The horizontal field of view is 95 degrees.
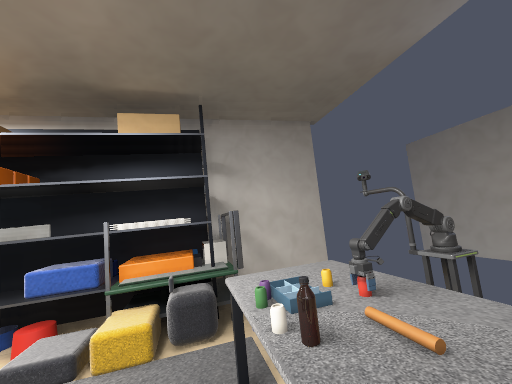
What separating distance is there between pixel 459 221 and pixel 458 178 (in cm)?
87.7

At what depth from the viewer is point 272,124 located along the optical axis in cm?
466.7

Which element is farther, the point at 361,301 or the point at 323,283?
the point at 323,283

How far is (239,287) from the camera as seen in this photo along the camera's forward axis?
1416 mm

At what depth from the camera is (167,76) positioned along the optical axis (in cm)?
296.6

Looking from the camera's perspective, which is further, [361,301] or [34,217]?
[34,217]

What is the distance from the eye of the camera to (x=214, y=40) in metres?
2.456

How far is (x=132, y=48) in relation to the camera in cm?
244.9

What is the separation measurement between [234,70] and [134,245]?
2840mm

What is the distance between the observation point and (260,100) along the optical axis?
382.3cm

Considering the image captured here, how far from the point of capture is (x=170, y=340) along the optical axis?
2261 millimetres

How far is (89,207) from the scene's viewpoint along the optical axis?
3.360 metres

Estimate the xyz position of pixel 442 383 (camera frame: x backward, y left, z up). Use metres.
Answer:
(-0.523, -0.419, -0.430)

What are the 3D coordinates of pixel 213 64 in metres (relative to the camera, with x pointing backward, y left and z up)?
(-2.829, 0.516, 1.549)

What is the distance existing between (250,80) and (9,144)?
120.54 inches

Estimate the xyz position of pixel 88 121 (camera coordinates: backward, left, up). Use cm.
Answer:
(-377.4, 271.4, 114.2)

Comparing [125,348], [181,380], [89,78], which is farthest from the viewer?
[89,78]

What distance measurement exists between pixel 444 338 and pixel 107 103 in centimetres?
426.7

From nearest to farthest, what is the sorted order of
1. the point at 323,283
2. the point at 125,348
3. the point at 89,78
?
the point at 323,283, the point at 125,348, the point at 89,78

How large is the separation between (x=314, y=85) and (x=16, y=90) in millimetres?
3967

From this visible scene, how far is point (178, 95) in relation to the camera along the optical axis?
3.426 m

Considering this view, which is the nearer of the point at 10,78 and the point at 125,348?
the point at 125,348

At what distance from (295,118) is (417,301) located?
4207 mm
